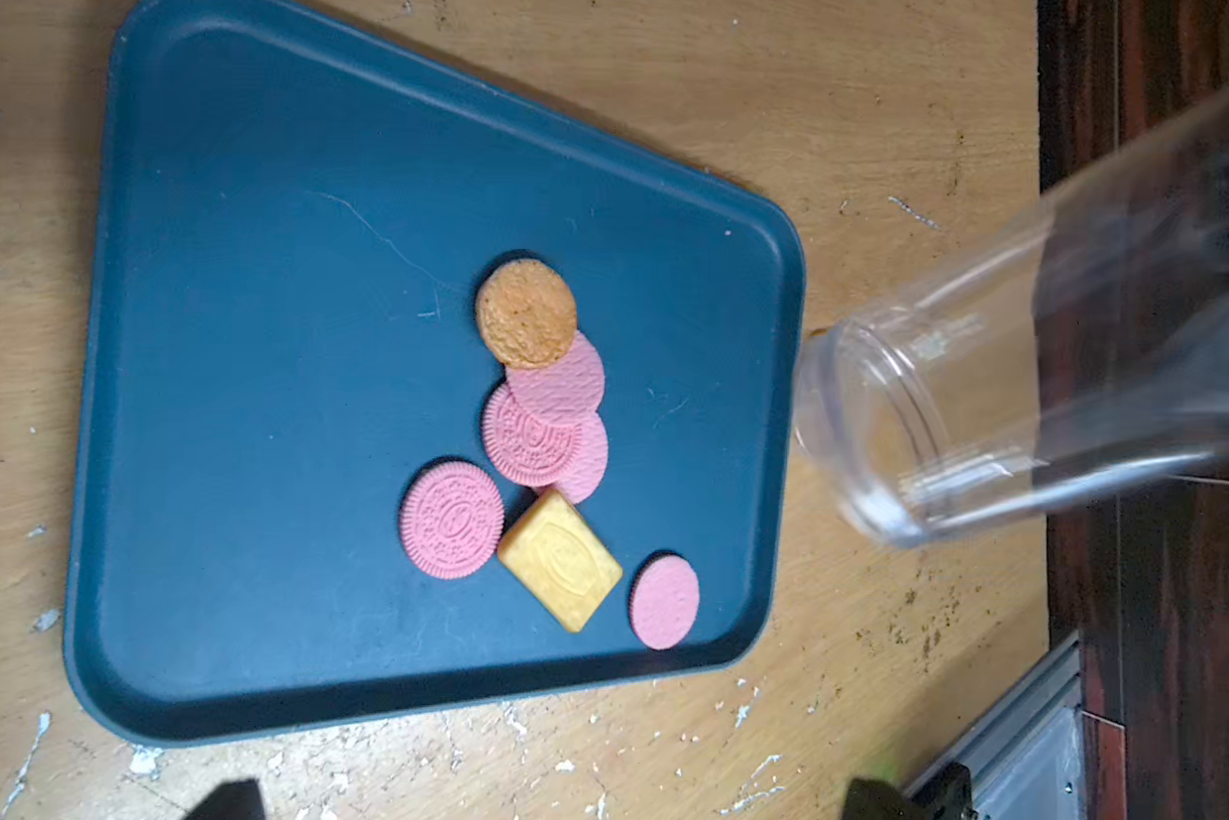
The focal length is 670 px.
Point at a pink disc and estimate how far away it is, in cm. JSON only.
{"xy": [448, 516], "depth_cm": 25.9}
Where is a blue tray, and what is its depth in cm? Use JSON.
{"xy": [322, 180], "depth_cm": 22.8}
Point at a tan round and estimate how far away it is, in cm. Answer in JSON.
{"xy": [527, 304], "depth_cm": 26.8}
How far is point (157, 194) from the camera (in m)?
0.20
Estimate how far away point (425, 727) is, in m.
0.27
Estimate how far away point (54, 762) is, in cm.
20.1
